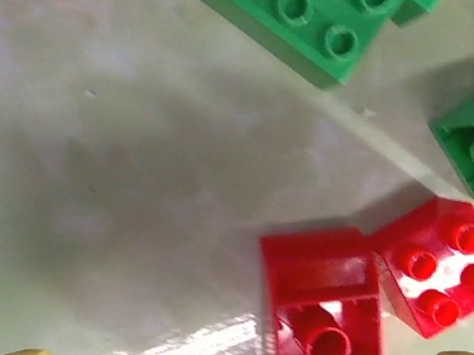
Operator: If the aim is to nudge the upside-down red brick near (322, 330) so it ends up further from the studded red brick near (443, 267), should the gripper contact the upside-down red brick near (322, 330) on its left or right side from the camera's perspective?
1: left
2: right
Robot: 2
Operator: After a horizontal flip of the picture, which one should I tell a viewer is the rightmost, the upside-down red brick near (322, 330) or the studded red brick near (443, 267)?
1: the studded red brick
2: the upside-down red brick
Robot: 2
